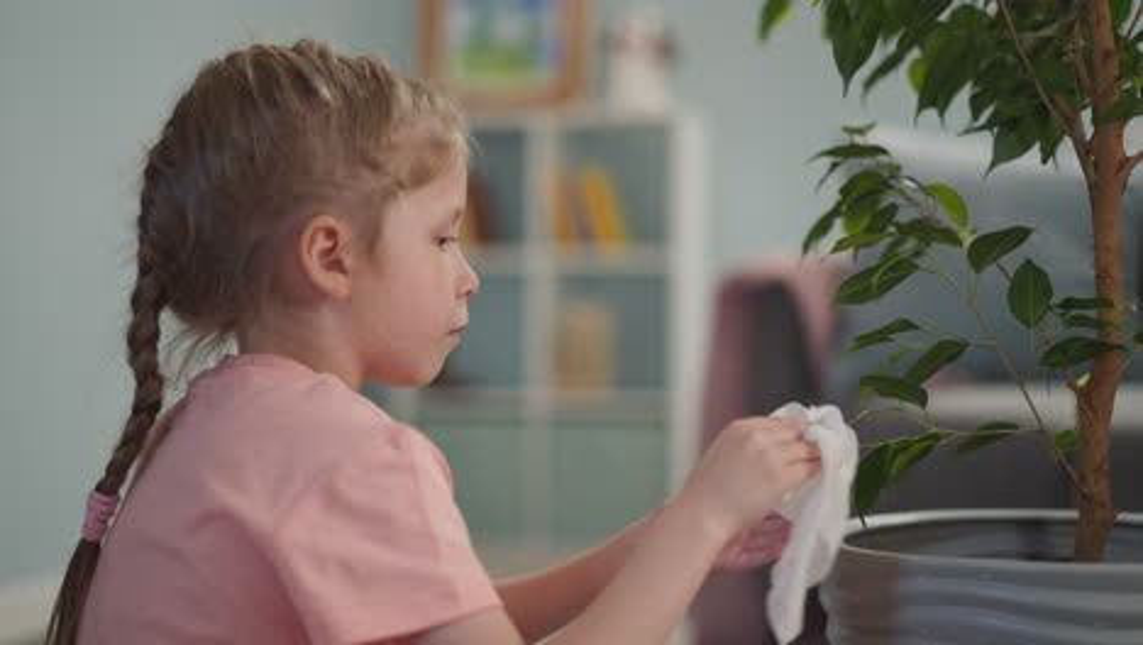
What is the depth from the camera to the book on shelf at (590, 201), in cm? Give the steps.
Opposite edges: (590, 165), (590, 245)
Real size across the view ≈ 22.1 cm
Apparent size = 245 - 165 = 80 px
Focal length ≈ 1420 px
Depth = focal length * real size / apparent size = 1420 * 22.1 / 80 = 392.3 cm
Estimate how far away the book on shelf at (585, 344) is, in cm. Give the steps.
Opposite edges: (585, 298), (585, 391)
Real size across the view ≈ 25.8 cm
Apparent size = 391 - 298 = 93 px
Depth = focal length * real size / apparent size = 1420 * 25.8 / 93 = 393.9 cm
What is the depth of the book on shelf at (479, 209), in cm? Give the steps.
Opposite edges: (475, 173), (475, 245)
Real size across the view ≈ 20.3 cm
Apparent size = 245 - 173 = 72 px
Depth = focal length * real size / apparent size = 1420 * 20.3 / 72 = 400.4 cm
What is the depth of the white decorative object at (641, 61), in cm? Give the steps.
Opposite edges: (641, 10), (641, 111)
Real size across the view ≈ 27.9 cm
Apparent size = 111 - 10 = 101 px
Depth = focal length * real size / apparent size = 1420 * 27.9 / 101 = 392.3 cm
